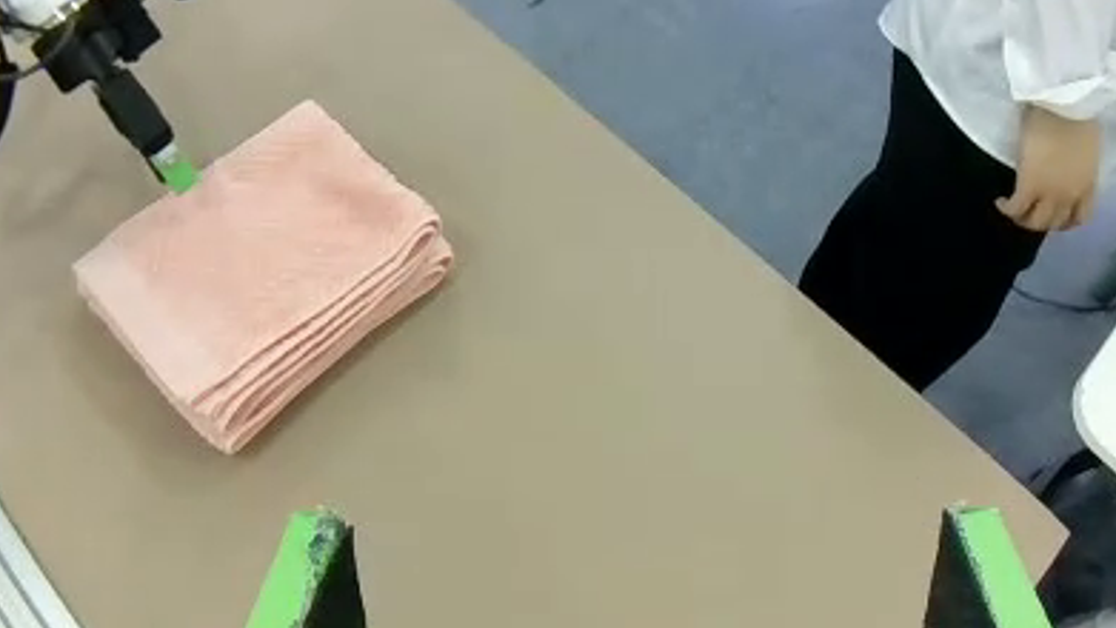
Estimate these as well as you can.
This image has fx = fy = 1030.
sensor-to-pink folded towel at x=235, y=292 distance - 740mm
